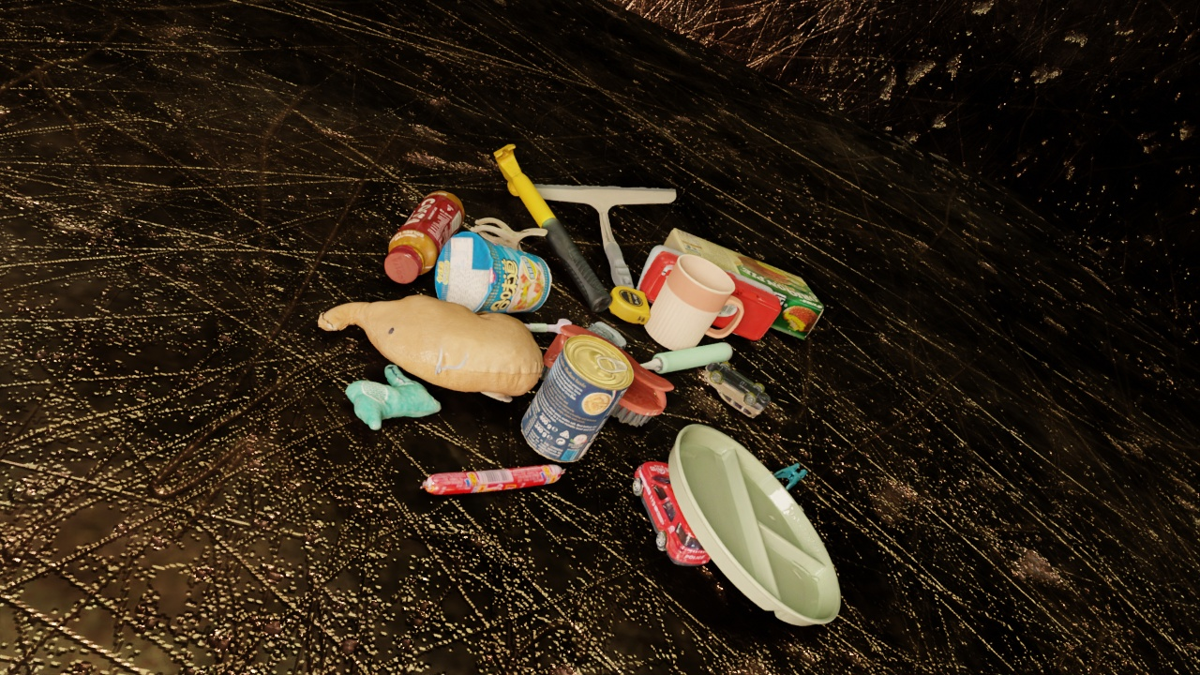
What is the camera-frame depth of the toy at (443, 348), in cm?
86.8
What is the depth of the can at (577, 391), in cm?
85.9
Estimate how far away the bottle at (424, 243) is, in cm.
103.1
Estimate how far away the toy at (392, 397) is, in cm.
81.0
